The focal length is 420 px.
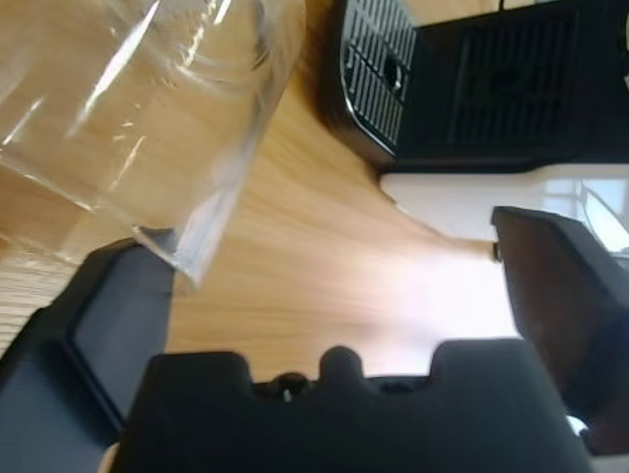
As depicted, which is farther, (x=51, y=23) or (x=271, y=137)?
(x=271, y=137)

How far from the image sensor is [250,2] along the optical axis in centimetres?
17.5

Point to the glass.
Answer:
[98, 62]

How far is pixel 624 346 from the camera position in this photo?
71 mm

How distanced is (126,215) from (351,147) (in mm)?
141

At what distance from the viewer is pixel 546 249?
9.0cm

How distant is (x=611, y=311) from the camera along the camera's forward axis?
7.0cm

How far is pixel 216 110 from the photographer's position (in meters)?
0.167

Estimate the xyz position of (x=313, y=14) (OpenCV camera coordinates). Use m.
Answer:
(0.000, -0.108, 0.208)

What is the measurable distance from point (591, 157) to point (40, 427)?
232mm

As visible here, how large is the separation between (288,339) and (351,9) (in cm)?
16.6

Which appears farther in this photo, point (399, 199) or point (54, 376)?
point (399, 199)

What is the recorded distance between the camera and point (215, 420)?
49 millimetres

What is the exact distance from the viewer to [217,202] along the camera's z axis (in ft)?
0.563

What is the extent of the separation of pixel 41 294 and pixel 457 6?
386mm

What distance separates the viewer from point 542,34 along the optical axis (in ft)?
0.719

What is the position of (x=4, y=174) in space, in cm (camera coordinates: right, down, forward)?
(-8.1, -1.6, 11.3)

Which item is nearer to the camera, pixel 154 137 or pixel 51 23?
pixel 51 23
